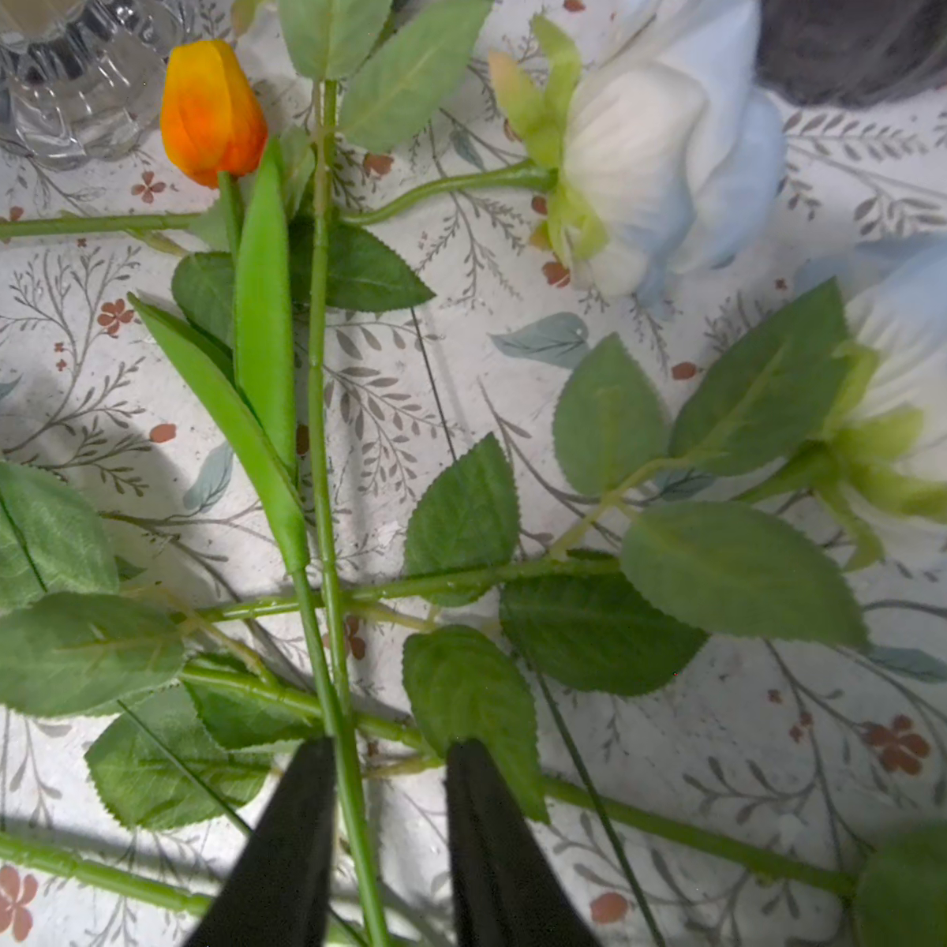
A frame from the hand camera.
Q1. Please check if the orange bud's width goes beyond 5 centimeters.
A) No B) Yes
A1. A) No

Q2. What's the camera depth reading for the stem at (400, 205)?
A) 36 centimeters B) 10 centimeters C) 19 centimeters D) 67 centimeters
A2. C) 19 centimeters

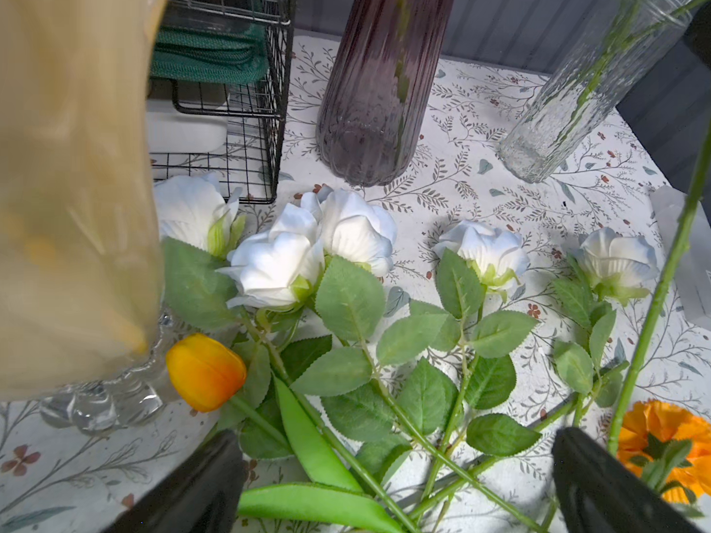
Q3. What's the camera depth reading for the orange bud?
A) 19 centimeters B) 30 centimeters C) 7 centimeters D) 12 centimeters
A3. A) 19 centimeters

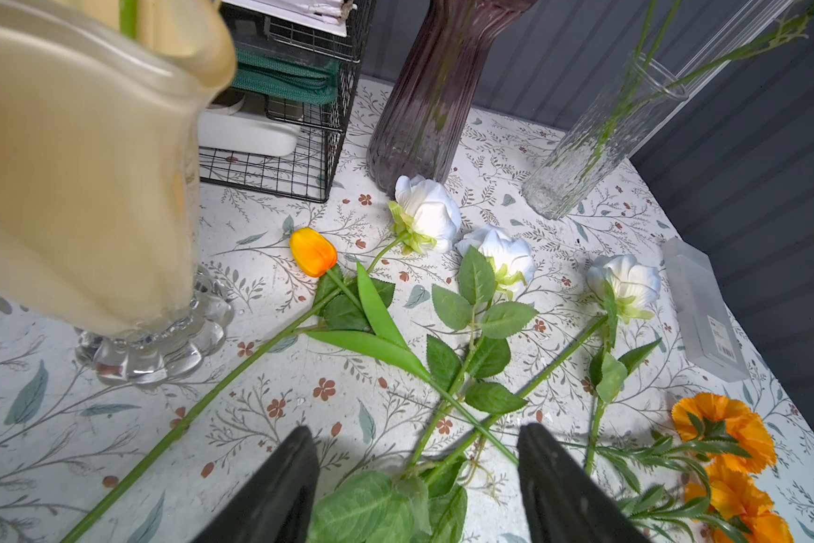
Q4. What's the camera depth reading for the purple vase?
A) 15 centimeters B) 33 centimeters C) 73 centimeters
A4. B) 33 centimeters

